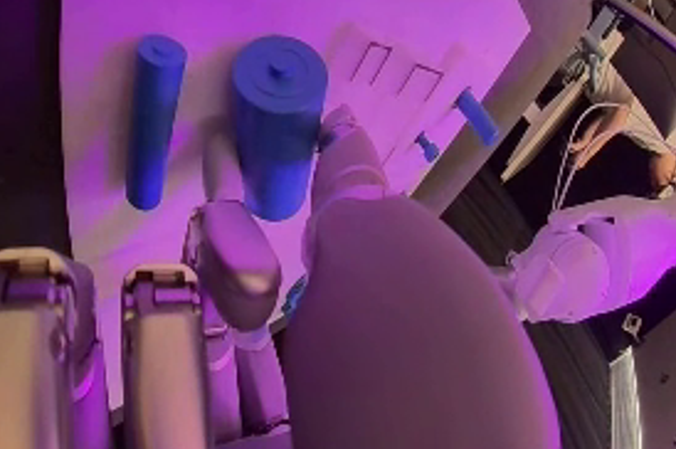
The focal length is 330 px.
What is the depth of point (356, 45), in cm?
13.5
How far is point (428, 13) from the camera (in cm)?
16.1
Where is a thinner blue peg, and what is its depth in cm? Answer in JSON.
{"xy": [154, 119], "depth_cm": 9.1}
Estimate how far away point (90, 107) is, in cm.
8.9
